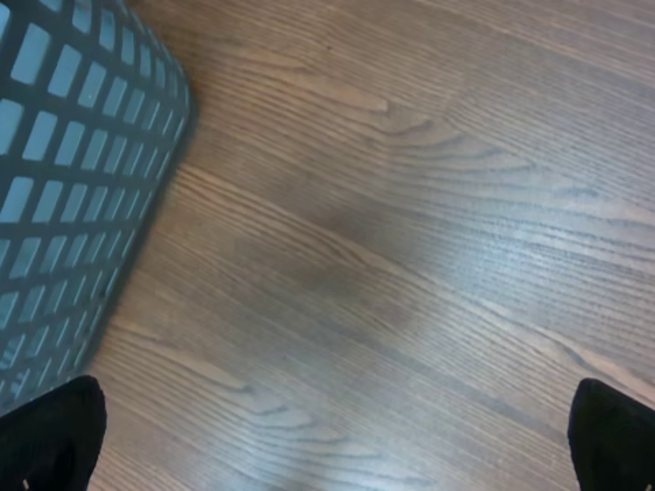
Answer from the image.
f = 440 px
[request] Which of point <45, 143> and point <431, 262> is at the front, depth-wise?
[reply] point <45, 143>
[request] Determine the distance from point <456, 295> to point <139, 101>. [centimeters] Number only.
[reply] 28.8
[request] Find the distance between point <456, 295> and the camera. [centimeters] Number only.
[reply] 37.7
